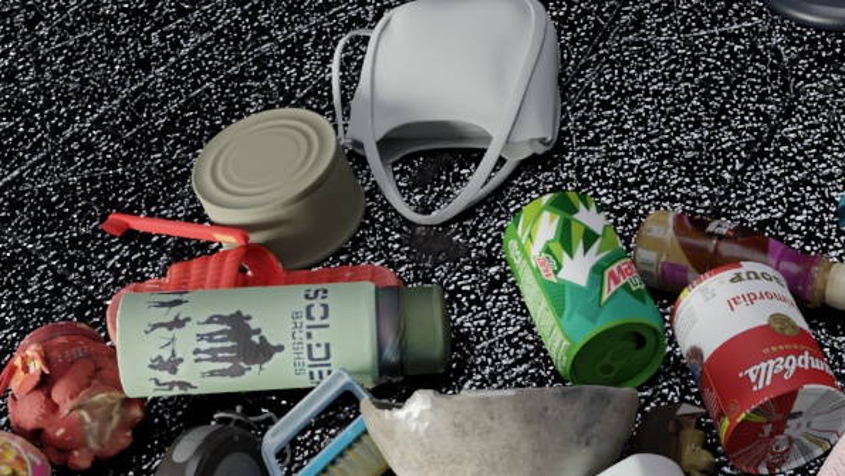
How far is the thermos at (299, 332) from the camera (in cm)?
95.0
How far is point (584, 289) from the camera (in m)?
0.906
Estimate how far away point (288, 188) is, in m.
1.060
